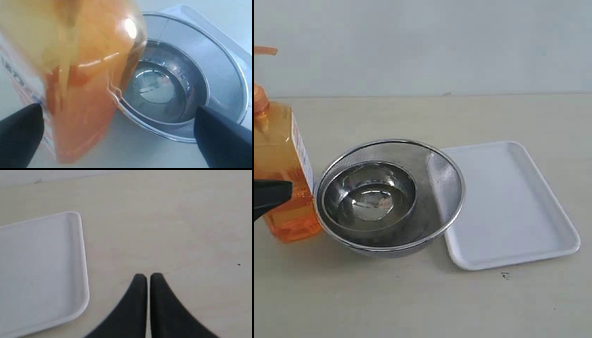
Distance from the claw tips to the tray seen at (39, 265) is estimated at thirty-one centimetres.
